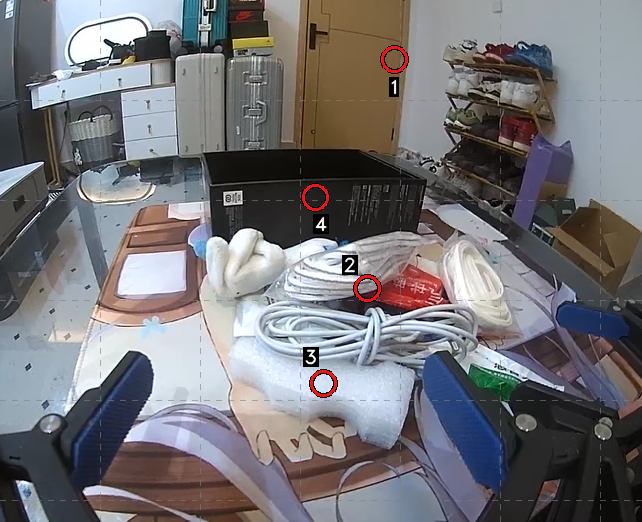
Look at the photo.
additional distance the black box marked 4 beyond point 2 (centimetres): 6
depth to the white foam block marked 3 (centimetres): 14
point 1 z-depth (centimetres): 228
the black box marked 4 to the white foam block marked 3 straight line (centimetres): 13
